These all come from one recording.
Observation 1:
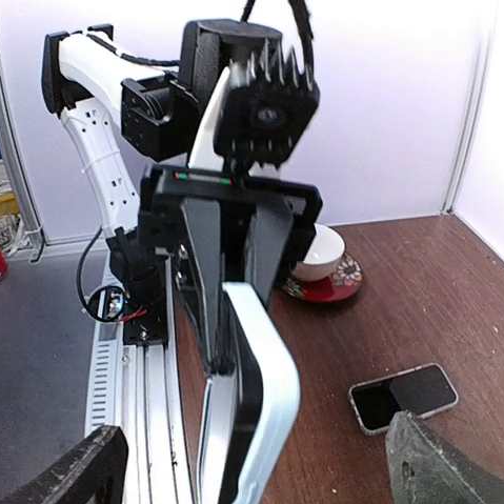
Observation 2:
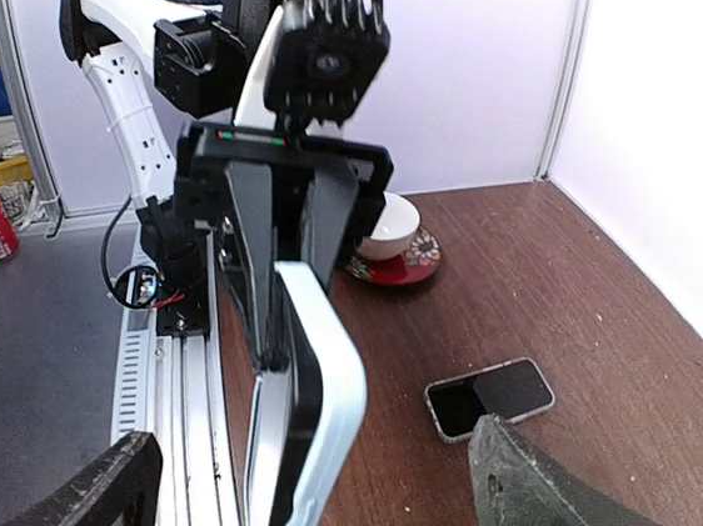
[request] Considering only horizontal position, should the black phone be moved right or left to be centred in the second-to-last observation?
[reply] left
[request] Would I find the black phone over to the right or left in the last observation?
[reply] right
